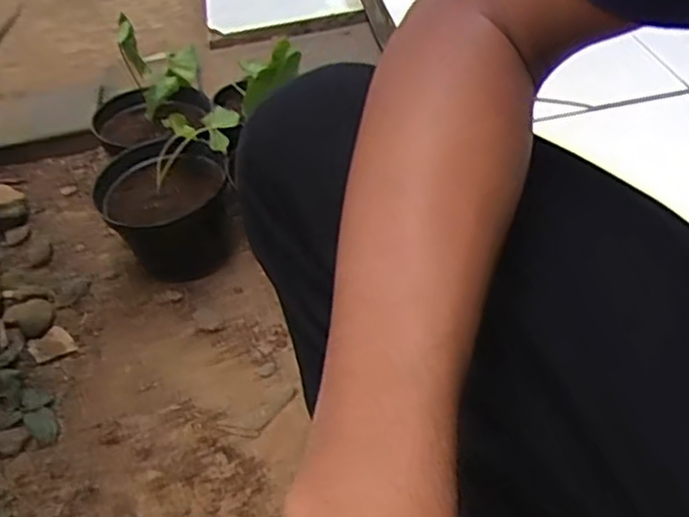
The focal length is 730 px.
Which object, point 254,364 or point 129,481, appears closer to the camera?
point 129,481

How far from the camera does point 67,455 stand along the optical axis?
770mm

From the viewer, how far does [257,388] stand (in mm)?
829

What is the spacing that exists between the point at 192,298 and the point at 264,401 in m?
0.190

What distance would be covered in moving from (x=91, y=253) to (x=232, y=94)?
31.4 centimetres

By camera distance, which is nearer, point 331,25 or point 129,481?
point 129,481

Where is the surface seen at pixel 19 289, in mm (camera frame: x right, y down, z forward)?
(-416, 39, 932)

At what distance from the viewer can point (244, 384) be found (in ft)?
2.735

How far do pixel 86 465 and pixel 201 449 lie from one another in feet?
0.388

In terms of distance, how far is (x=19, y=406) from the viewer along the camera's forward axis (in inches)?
31.52

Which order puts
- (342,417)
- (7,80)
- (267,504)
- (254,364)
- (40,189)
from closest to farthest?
(342,417) < (267,504) < (254,364) < (40,189) < (7,80)

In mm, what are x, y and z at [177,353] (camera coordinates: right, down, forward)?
(-200, 114, 872)

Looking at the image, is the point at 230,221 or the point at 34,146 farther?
the point at 34,146

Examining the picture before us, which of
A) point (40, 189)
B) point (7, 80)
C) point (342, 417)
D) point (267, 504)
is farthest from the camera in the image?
point (7, 80)

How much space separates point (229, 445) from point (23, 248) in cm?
43.1

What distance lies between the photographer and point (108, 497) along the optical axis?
73.3 centimetres

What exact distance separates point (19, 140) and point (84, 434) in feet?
1.744

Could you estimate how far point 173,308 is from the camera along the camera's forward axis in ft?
3.029

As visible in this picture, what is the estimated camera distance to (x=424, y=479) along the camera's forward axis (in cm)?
21.2

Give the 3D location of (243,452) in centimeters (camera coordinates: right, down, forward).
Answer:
(-10.7, 20.5, 77.3)

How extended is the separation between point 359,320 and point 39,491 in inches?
24.60

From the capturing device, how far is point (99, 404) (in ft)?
2.676

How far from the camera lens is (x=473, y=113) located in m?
0.287
